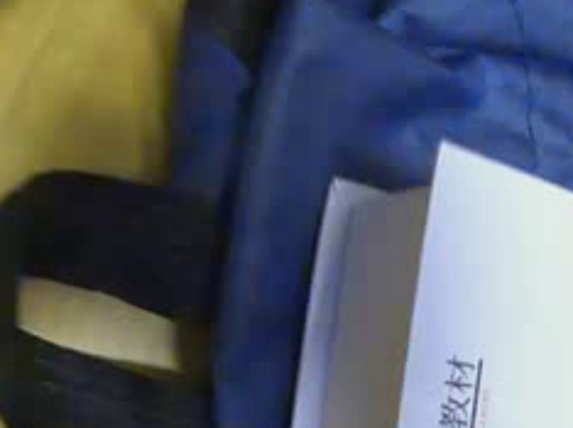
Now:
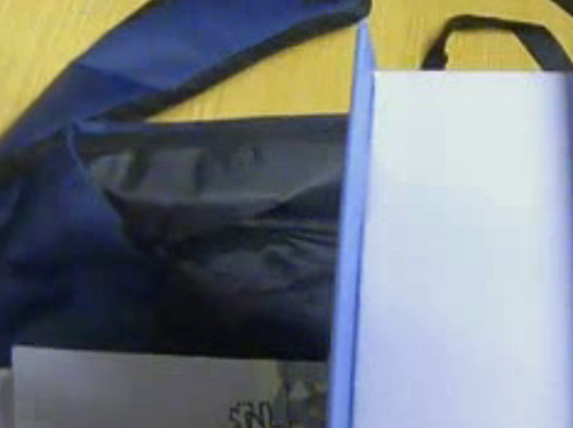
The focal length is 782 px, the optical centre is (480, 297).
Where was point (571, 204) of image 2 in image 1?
moved
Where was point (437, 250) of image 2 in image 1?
moved
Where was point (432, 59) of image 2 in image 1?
out of view
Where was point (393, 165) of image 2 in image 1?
moved
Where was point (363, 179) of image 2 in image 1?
moved
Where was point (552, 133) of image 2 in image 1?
moved
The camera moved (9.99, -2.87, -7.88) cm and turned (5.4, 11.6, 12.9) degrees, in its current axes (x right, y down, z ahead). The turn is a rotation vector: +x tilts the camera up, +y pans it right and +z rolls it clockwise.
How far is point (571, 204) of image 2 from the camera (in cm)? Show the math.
In image 1: it moved, so can't triangulate
Depth ≈ 12.0 cm
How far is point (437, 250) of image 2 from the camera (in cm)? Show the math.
In image 1: it moved, so can't triangulate
Depth ≈ 11.6 cm
